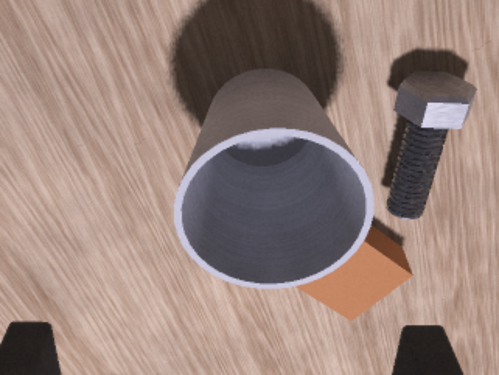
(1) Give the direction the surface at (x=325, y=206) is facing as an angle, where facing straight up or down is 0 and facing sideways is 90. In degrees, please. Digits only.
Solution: 81
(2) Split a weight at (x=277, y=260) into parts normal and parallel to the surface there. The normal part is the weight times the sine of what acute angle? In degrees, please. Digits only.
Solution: 9
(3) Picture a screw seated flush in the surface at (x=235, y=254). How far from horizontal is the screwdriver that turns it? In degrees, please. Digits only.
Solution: 9
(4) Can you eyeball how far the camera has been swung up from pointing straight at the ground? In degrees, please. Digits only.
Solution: 35
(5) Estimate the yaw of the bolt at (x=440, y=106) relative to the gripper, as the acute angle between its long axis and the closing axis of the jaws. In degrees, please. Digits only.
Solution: 88
